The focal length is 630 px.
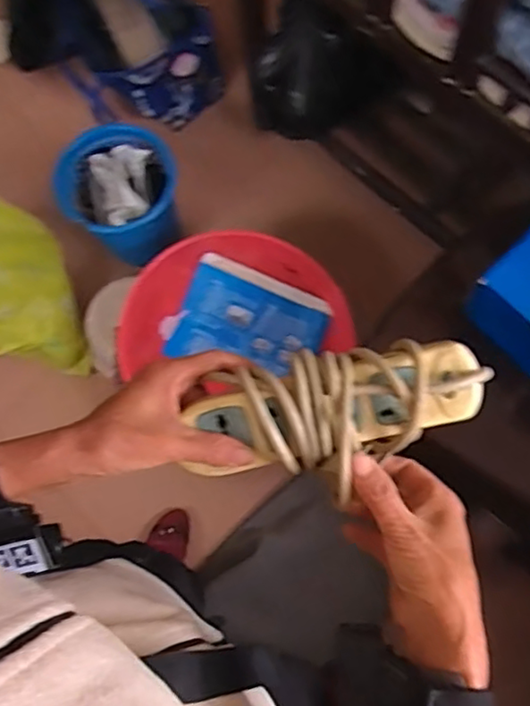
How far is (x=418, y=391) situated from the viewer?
40.3cm

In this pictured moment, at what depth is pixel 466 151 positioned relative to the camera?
140.1cm

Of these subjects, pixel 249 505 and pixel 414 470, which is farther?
pixel 249 505

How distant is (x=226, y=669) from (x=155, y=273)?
93.4 cm

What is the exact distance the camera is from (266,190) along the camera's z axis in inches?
56.37

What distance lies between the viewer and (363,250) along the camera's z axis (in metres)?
1.38

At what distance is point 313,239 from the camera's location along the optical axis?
1.41 metres

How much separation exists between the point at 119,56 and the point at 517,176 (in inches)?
34.88

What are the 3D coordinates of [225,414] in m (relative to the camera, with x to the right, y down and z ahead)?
(-0.025, 0.043, 0.426)

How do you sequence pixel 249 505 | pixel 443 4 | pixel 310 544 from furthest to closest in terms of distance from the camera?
pixel 249 505 → pixel 310 544 → pixel 443 4

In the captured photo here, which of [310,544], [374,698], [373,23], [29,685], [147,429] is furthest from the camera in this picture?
[310,544]

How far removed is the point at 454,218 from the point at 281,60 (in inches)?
17.86

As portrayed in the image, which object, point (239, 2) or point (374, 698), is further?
point (239, 2)

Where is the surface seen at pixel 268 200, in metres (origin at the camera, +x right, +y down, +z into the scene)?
(0.014, -0.324, 1.434)

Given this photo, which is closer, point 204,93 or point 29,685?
point 29,685

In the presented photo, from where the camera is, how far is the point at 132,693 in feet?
0.86

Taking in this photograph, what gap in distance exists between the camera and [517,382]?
0.95 m

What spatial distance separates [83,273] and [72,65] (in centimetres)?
44.9

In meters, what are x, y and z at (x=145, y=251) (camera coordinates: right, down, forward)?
(-0.258, -0.214, 1.451)

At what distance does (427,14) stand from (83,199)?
731 mm

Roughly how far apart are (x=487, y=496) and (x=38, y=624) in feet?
3.47

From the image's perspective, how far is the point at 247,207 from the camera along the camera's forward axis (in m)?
1.45

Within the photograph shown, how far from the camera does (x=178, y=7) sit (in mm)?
1315
